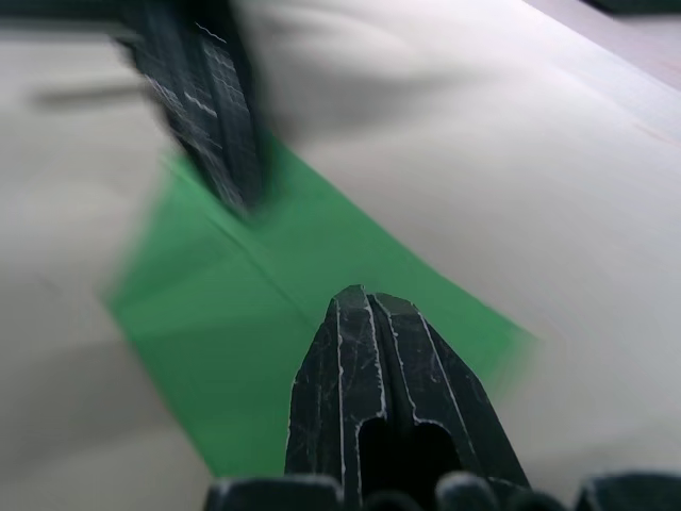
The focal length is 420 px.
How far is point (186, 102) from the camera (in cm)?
11.6
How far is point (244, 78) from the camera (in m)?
0.122
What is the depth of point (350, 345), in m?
0.069
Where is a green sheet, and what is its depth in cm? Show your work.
Position in the image: (195, 319)
Edge pixels: (196, 446), (370, 221)
Span in the image = sqrt((370 - 196)^2 + (446 - 221)^2) = 284 px
Real span ≈ 7.7 cm
Depth = focal length * real span / span in the image = 420 * 7.7 / 284 = 11.4 cm
